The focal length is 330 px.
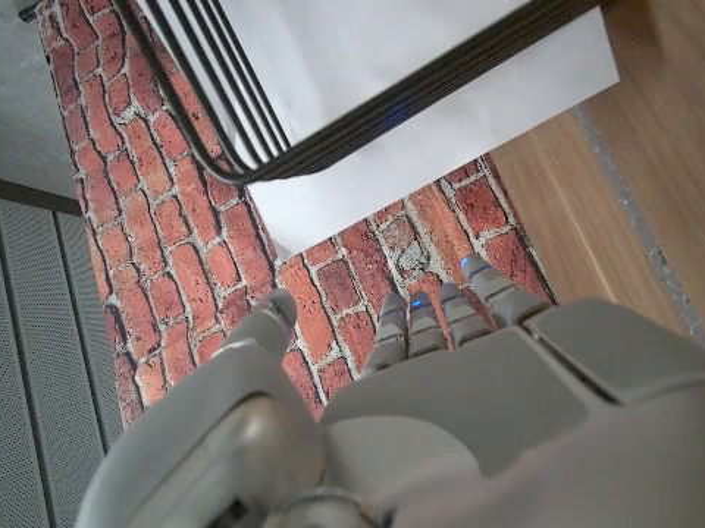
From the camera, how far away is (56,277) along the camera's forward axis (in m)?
1.409

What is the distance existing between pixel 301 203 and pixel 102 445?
1581 millimetres

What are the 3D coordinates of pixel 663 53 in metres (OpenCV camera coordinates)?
(0.173, -0.108, 0.171)

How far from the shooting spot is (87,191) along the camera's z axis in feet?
2.601

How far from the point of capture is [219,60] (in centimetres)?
18.9

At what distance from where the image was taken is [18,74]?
40.21 inches

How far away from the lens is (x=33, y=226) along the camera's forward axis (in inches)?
55.53

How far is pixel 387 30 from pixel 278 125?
80 mm

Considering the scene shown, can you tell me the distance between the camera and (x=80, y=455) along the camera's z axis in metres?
1.244

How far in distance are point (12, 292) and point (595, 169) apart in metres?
1.731

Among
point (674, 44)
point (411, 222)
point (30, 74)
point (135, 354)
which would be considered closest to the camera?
point (674, 44)

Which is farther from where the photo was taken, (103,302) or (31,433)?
(31,433)

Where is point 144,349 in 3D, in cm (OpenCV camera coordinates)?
(-41.9, 16.2, 69.9)

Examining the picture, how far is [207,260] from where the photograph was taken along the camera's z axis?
0.687m

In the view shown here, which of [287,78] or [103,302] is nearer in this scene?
[287,78]

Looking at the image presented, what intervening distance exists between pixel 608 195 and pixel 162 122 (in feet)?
2.668

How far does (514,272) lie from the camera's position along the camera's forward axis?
0.509 meters
